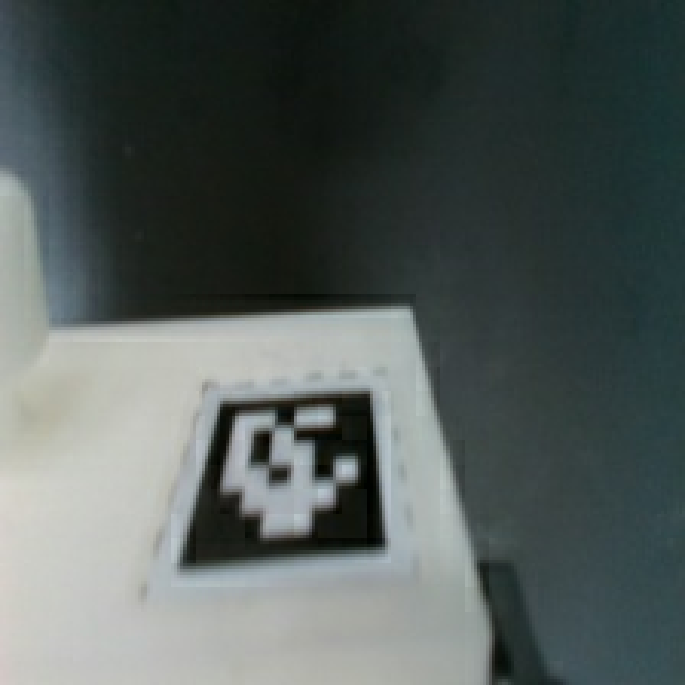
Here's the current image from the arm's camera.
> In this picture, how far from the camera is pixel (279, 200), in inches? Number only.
4.9
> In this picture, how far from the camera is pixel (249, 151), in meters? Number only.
0.120
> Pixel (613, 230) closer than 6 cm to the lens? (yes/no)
no
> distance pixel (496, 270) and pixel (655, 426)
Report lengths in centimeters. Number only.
5.8
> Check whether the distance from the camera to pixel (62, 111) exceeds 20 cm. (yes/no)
no
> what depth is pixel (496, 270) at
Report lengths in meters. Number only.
0.130
